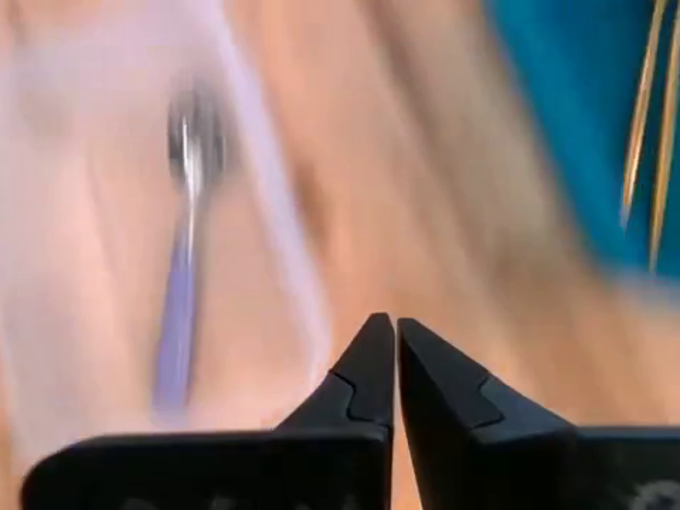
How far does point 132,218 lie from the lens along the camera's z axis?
25.1 centimetres

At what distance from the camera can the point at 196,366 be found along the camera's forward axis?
0.784 ft

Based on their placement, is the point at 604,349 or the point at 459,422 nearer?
the point at 459,422

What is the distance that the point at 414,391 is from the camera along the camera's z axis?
8.1cm

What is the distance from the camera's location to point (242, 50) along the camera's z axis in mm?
246

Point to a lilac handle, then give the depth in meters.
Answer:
[182,255], 0.244 meters

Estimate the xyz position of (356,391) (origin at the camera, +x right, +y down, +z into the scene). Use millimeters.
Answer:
(2, 20, 67)

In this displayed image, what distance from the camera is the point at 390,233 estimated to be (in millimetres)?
224

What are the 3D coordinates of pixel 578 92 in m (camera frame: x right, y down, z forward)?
(0.112, -0.076, 0.210)

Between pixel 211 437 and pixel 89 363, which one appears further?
pixel 89 363

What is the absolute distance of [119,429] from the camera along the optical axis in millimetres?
245

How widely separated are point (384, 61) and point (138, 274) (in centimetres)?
17.0

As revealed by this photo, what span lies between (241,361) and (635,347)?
186mm

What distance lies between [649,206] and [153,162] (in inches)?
9.78

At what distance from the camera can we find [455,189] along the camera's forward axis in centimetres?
21.9

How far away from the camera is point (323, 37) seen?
0.238 m

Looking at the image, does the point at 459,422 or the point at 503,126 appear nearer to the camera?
the point at 459,422

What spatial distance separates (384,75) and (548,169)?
0.093 metres
